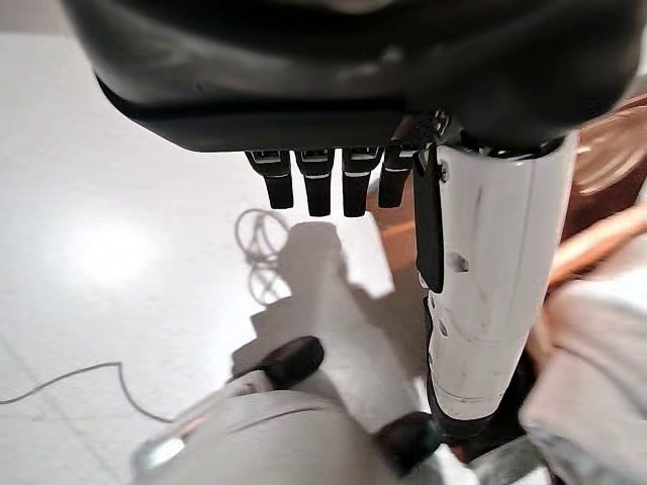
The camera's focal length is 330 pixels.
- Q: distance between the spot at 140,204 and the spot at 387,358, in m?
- Straight line: 0.527 metres.
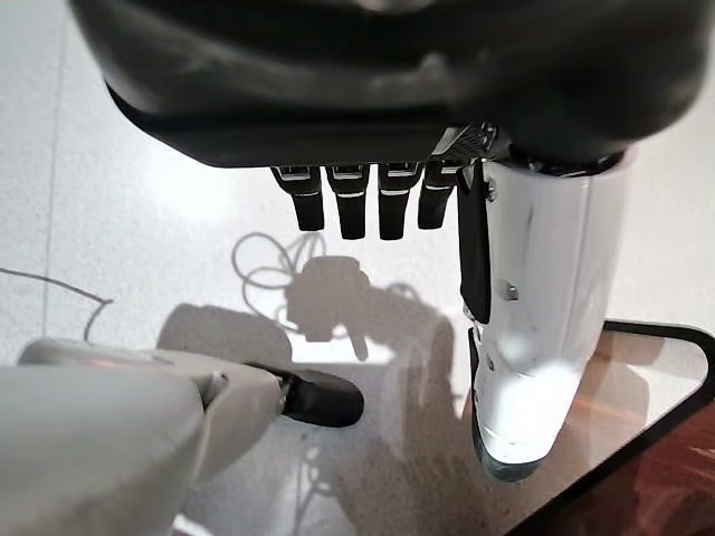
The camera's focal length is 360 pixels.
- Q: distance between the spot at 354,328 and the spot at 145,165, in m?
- Straight line: 0.403 metres.
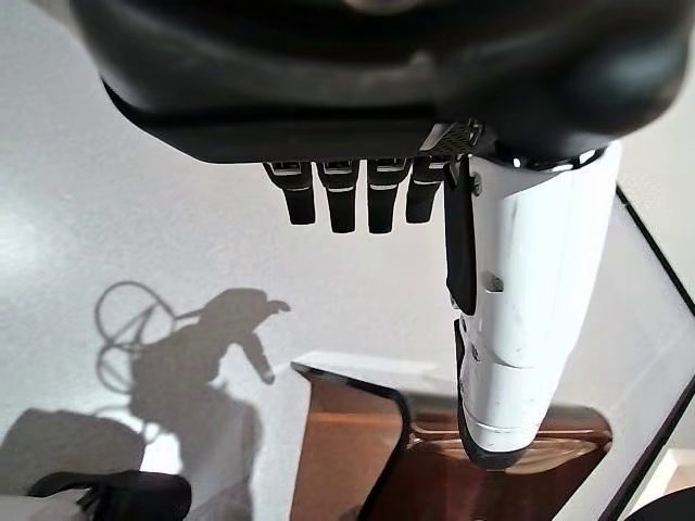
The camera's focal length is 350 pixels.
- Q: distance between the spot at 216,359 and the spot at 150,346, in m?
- Straight line: 0.098 metres.
